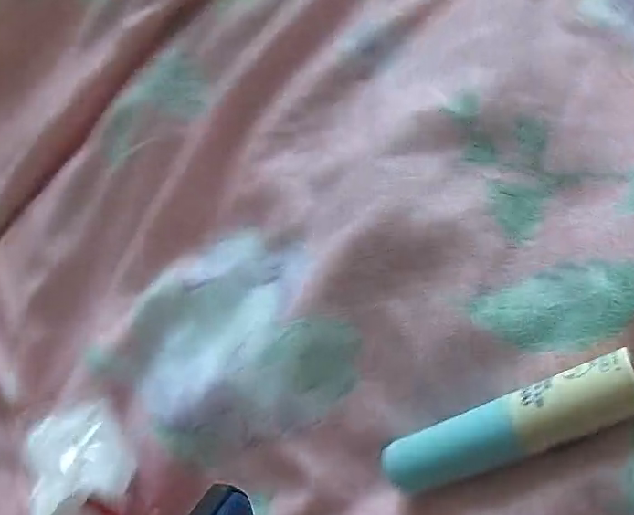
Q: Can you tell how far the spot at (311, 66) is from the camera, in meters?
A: 0.214 meters
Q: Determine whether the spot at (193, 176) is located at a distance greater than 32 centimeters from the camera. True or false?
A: false
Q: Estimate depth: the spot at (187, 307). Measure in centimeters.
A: 20.9 centimeters
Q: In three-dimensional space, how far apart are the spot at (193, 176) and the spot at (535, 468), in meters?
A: 0.169 meters
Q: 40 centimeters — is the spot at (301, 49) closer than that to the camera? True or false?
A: true
